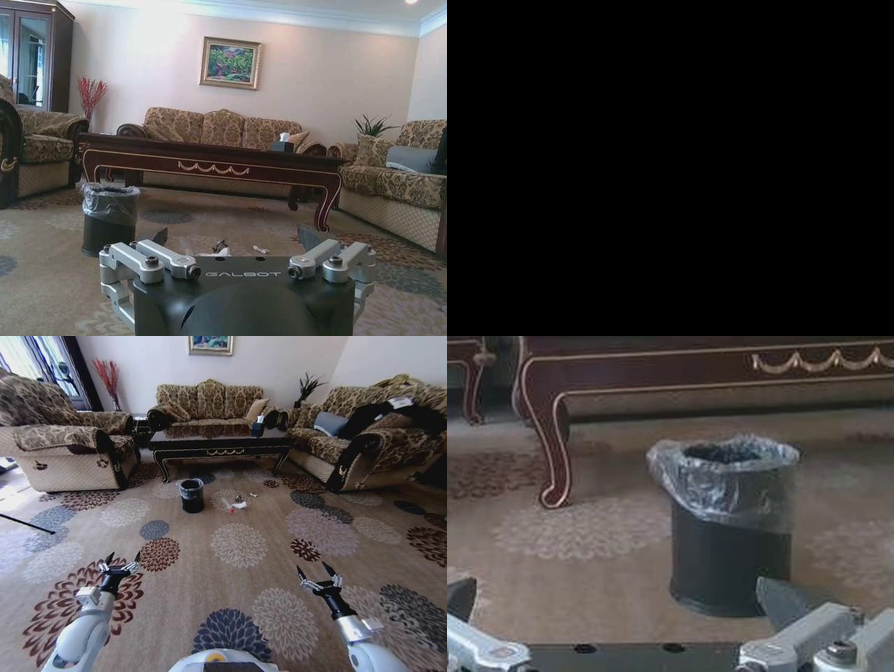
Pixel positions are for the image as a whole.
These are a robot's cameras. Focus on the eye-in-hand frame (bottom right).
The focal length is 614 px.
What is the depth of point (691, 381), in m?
1.590
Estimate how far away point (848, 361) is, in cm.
161.4
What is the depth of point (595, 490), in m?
1.817
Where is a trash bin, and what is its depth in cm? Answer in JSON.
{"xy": [729, 523], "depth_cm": 99.5}
